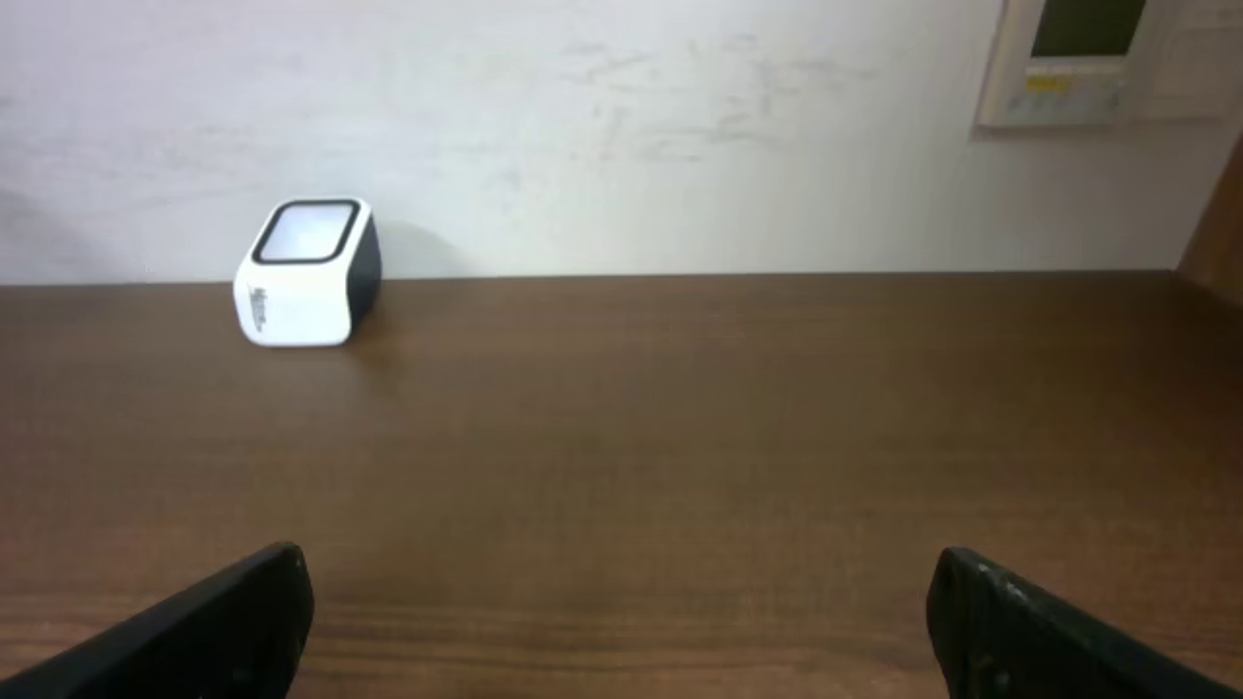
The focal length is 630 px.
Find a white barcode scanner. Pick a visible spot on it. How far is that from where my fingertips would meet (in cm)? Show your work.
Where the fingertips would meet: pixel (614, 578), depth ~ 9.5 cm
White barcode scanner: pixel (307, 272), depth ~ 49.2 cm
Forward = object depth - fingertip depth = 49.2 - 9.5 = 39.7 cm
Right of the fingertips ~ -24.1 cm
Down from the fingertips ~ -9.3 cm
Straight-line distance = sqrt(forward**2 + right**2 + down**2) = sqrt(39.7**2 + (-24.1)**2 + (-9.3)**2) = 47.4 cm
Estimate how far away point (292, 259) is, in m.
0.506
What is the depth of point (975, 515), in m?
0.337
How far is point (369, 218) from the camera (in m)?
0.551
